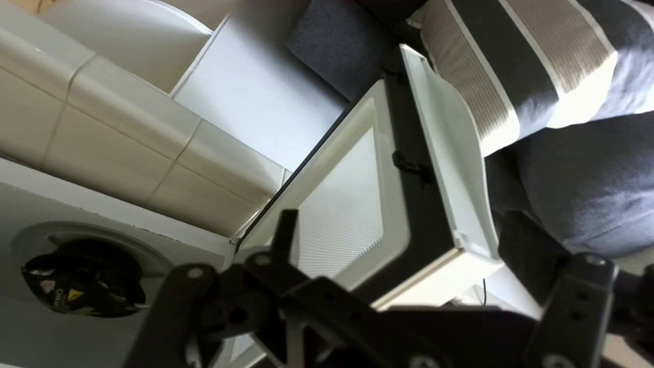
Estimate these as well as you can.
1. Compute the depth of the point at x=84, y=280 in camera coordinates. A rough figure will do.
55 cm
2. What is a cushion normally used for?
Providing comfort and support when seated.
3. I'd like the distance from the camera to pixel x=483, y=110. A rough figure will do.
66 cm
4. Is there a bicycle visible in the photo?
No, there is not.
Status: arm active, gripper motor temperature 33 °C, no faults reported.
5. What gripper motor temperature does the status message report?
33 °C
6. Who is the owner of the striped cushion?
The photo cannot show that.
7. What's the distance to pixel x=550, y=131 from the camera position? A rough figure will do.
85 cm
